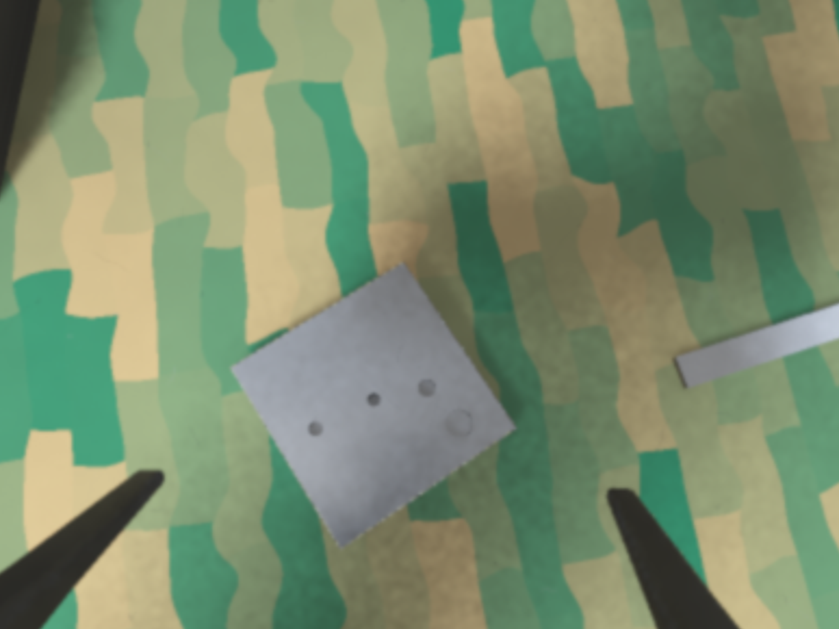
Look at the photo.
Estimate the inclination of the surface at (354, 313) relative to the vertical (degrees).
90
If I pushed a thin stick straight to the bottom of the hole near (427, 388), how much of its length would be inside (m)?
0.004
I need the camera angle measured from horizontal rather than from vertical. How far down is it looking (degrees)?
76
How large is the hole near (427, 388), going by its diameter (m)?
0.007
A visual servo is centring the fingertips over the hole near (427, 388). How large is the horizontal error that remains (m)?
0.036
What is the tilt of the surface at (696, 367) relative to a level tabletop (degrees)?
0
